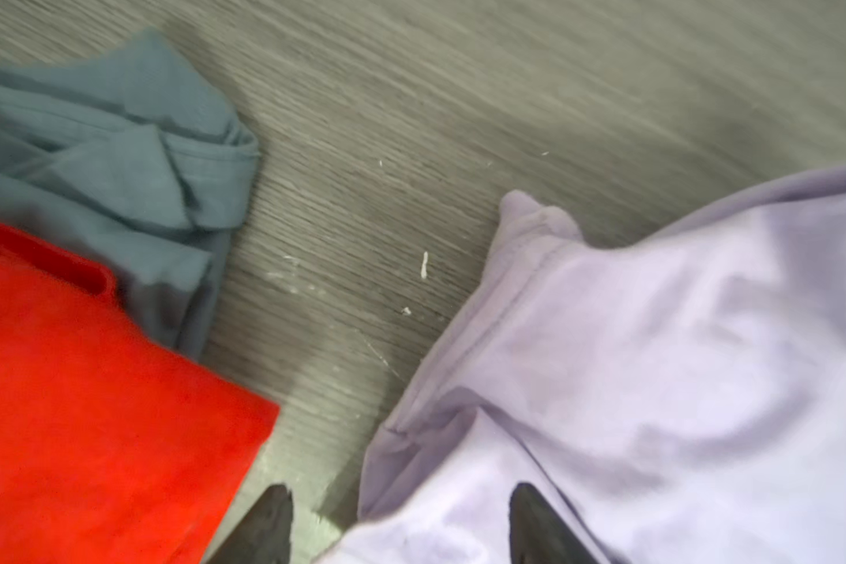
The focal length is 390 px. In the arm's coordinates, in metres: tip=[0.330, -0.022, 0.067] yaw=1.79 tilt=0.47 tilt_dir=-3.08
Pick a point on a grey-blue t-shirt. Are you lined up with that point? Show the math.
Grey-blue t-shirt: at (81, 137)
Spot straight below the gripper: (380, 437)
Offset right in the image ≈ -0.098 m
Offset up in the image ≈ 0.097 m
Image right, in the arm's axes = (cos(yaw), sin(yaw)) = (cos(1.79), sin(1.79)) = (-0.217, 0.976)
Image up, in the arm's axes = (-sin(yaw), cos(yaw)) = (-0.976, -0.217)
Move = offset right * image right + offset up * image up = -0.098 * (-0.217, 0.976) + 0.097 * (-0.976, -0.217) = (-0.073, -0.117) m
Goal = tip + move = (0.330, -0.022) + (-0.073, -0.117) = (0.257, -0.139) m
Length of the move = sqrt((-0.073)^2 + (-0.117)^2) = 0.138 m
Lined up (within 0.02 m)? 0.138 >= 0.02, so no
